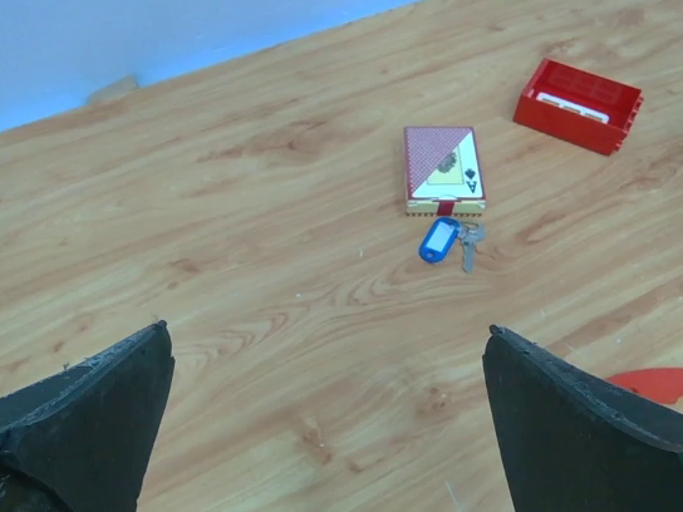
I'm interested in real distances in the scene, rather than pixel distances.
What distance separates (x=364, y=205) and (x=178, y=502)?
277 millimetres

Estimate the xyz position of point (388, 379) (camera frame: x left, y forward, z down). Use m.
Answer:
(-0.034, 0.390, 0.089)

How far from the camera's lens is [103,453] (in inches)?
4.01

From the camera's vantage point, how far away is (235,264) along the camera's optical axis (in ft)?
1.470

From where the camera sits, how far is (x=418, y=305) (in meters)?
0.424

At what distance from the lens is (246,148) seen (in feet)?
1.716

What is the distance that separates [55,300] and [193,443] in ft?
0.565

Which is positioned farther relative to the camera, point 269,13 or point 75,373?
point 269,13

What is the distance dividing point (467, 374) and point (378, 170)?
208 mm

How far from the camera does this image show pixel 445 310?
1.385ft

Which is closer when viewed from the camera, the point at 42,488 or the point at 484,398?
the point at 42,488

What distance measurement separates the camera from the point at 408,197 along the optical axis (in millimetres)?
461

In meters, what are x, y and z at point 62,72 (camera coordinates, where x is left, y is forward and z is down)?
(0.283, 0.547, -0.186)

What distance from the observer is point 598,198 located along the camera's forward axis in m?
0.483

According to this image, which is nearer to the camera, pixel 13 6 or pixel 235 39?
pixel 13 6

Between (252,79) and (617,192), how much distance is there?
0.376 m

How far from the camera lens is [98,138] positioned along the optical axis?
53.5 cm

